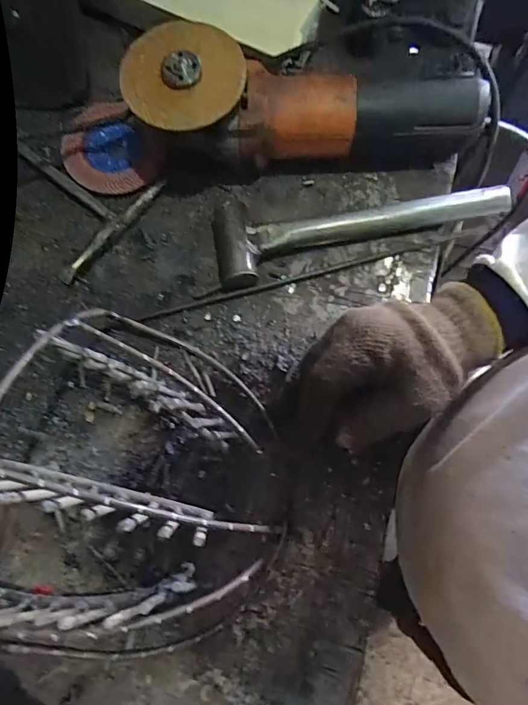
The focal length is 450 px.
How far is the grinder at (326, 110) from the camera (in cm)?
37.6
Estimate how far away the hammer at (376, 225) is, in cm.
39.1
